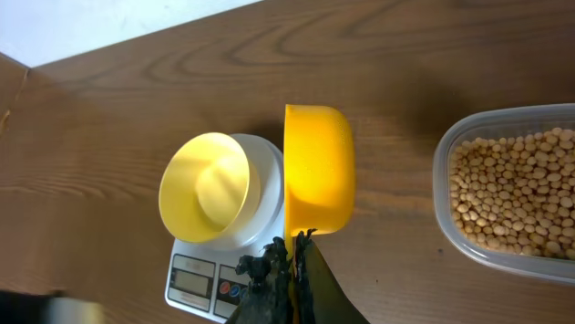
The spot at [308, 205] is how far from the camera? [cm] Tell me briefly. It's roughly 9.7 cm from the lens.
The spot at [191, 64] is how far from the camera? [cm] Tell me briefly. It's roughly 52.0 cm from the lens.
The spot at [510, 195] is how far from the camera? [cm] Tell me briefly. It's roughly 23.3 cm from the lens.
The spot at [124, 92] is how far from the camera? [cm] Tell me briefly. It's roughly 58.0 cm from the lens.
